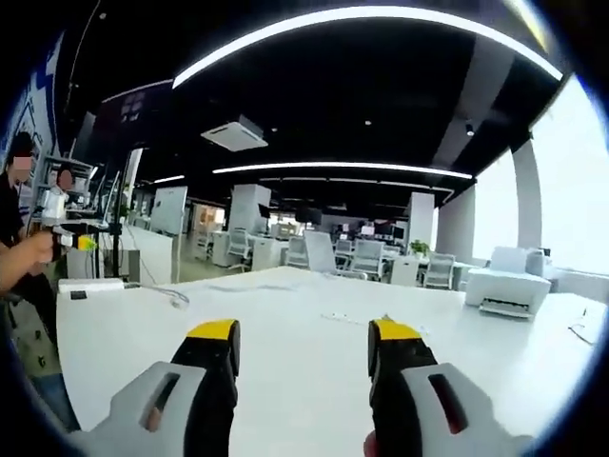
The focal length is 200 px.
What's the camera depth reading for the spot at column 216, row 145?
Its depth is about 3.7 meters.

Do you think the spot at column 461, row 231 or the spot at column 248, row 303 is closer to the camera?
The spot at column 248, row 303, by the look of it.

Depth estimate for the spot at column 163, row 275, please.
Roughly 1.7 meters.

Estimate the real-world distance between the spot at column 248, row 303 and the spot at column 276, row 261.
Around 3.3 meters.

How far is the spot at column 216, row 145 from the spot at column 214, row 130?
I'd say 1.0 meters.

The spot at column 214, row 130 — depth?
The spot at column 214, row 130 sits about 2.7 meters away.

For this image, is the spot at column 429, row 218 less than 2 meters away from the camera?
Nope

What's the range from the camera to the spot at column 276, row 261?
The camera is 3.8 meters from the spot at column 276, row 261.

